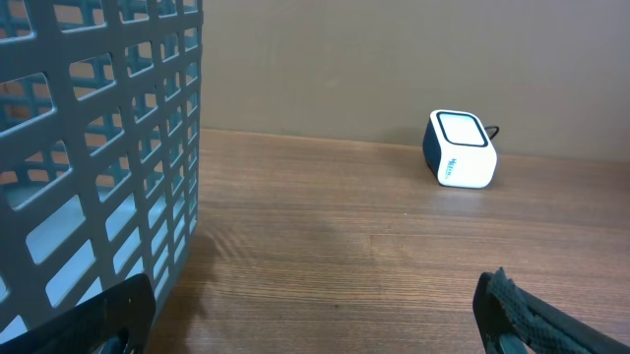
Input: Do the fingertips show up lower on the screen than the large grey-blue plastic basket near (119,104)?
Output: yes
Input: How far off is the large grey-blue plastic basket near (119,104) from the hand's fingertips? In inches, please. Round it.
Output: ~4 inches
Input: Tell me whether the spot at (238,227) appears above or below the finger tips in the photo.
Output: above
